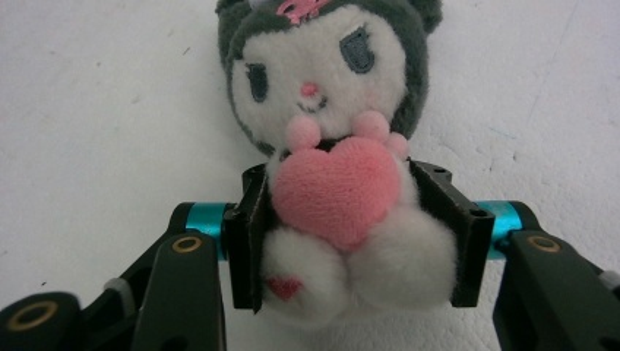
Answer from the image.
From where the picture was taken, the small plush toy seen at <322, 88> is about 8 cm away.
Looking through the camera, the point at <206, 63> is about 15 cm away.
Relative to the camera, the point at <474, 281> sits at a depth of 7 cm.
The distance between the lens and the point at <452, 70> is 14 cm.
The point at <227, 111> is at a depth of 14 cm.
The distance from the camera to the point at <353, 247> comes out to 7 cm.
